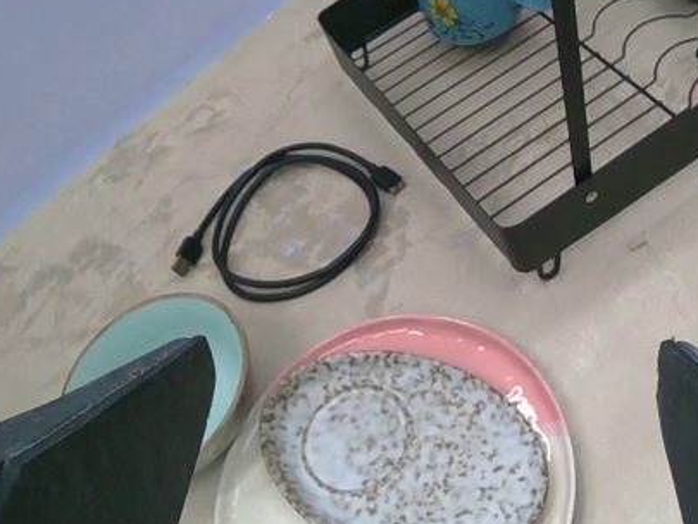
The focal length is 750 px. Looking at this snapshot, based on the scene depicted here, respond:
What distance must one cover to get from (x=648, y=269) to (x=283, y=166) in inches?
11.80

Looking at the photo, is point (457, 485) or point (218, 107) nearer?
point (457, 485)

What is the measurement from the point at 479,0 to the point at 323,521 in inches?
14.82

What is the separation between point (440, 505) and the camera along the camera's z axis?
40.5 cm

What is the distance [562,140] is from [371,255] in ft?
0.52

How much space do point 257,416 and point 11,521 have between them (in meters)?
0.39

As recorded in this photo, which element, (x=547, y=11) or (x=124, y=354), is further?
(x=547, y=11)

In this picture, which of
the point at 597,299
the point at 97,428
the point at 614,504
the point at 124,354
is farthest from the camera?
the point at 124,354

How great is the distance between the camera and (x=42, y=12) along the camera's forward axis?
0.63 m

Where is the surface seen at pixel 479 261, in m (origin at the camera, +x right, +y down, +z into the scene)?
(0.089, -0.001, 0.495)

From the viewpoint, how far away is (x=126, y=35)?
67.6 centimetres

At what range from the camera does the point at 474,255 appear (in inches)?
19.65

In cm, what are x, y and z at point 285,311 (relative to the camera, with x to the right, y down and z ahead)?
(-4.2, 3.4, 53.1)

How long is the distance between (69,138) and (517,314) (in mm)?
440

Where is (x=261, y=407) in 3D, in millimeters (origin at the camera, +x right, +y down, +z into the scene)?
(-52, 90, 481)

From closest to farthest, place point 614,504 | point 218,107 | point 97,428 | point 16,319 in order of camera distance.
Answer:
point 97,428
point 614,504
point 16,319
point 218,107

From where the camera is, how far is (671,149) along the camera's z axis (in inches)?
16.96

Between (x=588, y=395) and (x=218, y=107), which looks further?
(x=218, y=107)

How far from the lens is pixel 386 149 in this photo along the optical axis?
58.1 centimetres

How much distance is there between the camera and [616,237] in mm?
466

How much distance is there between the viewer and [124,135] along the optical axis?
0.70 metres

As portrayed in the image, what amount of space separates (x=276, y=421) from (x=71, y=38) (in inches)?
15.25

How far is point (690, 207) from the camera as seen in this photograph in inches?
18.01
